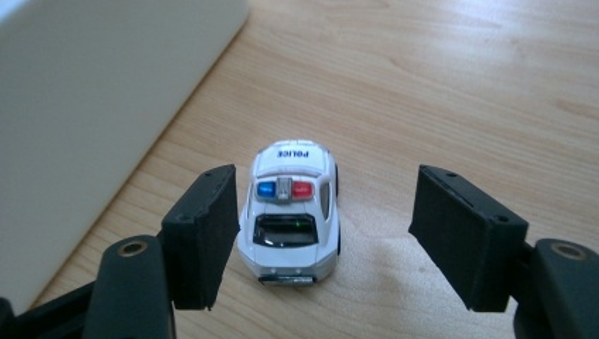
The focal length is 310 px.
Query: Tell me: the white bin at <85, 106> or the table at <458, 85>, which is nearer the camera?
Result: The white bin
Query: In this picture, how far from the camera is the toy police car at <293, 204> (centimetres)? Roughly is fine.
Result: Roughly 12 centimetres
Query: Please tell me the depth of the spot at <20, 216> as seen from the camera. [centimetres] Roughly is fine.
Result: Roughly 12 centimetres
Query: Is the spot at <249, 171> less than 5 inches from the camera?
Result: Nope
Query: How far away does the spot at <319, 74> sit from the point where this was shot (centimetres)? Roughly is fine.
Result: Roughly 19 centimetres
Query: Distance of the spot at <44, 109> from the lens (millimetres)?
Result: Roughly 110 millimetres
